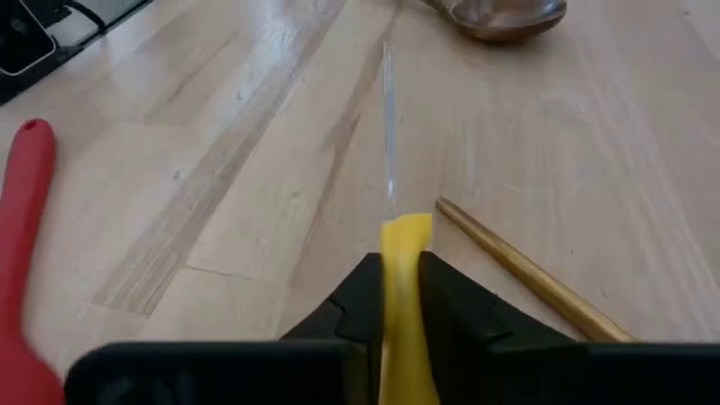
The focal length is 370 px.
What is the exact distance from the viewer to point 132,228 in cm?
15.3

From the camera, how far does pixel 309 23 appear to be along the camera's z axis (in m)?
0.27

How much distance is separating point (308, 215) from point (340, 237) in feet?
0.06

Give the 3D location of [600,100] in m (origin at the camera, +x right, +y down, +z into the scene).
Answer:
(0.122, -0.054, 0.185)

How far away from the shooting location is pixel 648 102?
0.592ft

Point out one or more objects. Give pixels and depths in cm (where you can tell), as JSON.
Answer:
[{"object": "blade", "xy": [387, 124], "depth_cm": 18.5}, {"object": "yellow-handled spatula", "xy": [402, 243]}]

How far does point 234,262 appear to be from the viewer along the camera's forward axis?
0.453ft

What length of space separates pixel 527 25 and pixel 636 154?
10.0 cm

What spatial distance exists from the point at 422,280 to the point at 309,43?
0.21m

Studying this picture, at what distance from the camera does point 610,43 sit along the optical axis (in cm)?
22.1

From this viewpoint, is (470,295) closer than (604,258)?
Yes

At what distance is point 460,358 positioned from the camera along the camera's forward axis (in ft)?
0.23

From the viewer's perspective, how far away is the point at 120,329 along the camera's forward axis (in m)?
0.12

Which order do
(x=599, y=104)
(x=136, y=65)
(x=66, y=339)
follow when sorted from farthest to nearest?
(x=136, y=65)
(x=599, y=104)
(x=66, y=339)

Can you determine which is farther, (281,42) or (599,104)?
(281,42)

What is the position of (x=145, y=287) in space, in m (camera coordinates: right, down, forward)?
(-0.080, 0.030, 0.134)

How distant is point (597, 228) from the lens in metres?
0.14

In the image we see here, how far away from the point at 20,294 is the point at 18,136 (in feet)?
0.32
